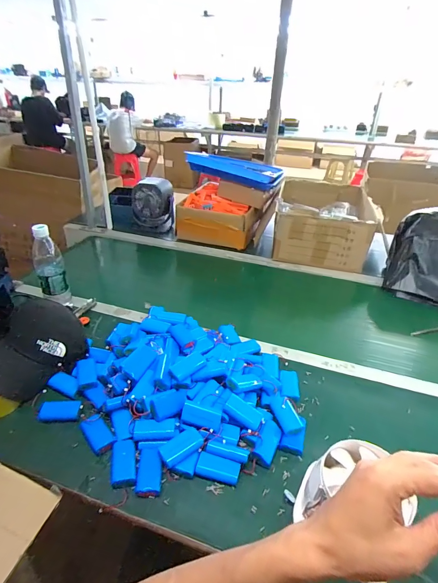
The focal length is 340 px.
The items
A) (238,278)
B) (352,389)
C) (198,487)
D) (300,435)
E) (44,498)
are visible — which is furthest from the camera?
(238,278)

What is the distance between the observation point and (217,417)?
570 mm

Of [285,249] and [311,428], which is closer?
[311,428]

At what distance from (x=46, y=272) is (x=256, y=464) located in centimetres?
63.3

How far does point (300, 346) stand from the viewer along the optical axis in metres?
1.357

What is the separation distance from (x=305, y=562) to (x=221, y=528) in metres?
0.267

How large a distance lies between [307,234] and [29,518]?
3.154 ft

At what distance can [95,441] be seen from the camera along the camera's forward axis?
528 mm

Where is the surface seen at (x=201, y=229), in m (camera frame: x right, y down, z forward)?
(-0.063, -0.224, 1.212)

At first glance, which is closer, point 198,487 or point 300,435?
point 198,487

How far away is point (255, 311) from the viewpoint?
136.2cm

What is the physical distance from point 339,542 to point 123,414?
0.418 meters

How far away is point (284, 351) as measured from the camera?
0.774 m

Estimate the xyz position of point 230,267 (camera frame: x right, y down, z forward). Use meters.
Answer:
(0.043, -0.093, 1.299)

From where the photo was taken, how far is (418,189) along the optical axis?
1558mm

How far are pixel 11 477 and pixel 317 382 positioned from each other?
54.6 cm

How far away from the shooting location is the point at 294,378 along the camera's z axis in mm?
686

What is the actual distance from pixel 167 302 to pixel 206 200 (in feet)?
1.462

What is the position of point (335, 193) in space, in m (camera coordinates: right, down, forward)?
(0.470, -0.394, 1.378)

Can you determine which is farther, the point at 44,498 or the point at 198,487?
the point at 198,487

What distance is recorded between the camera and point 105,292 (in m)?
1.442

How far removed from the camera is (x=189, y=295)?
1.380 m

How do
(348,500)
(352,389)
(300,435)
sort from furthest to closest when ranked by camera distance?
(352,389)
(300,435)
(348,500)
